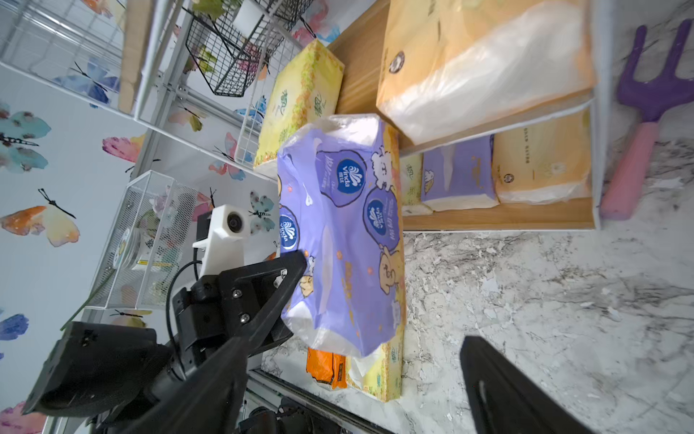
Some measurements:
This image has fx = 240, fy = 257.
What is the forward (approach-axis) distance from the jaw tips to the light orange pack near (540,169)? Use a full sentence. The approach depth from the fingertips to the light orange pack near (540,169) is about 21.7 cm.
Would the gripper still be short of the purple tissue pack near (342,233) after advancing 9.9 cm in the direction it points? nope
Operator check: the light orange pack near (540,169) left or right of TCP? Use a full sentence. Measured against the claw, the light orange pack near (540,169) lies right.
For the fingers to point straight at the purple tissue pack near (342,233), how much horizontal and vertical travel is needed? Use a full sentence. To aim the arm at the purple tissue pack near (342,233), jog it 0.5 cm to the left and 0.8 cm up.
